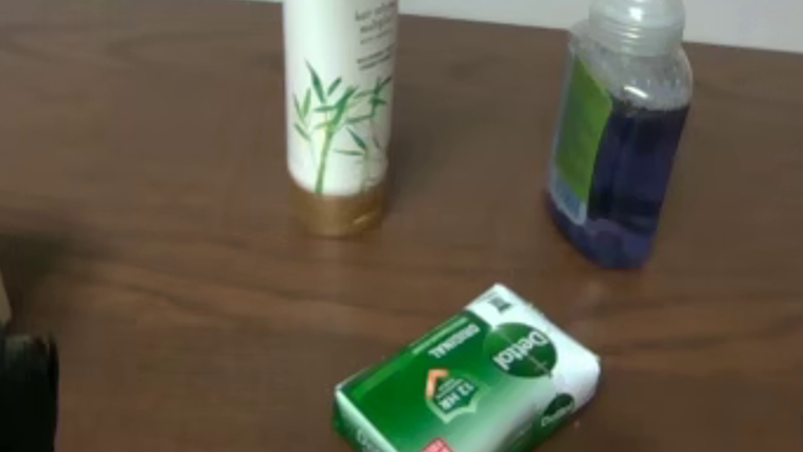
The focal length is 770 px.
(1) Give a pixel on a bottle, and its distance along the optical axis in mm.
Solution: [620, 107], 331 mm
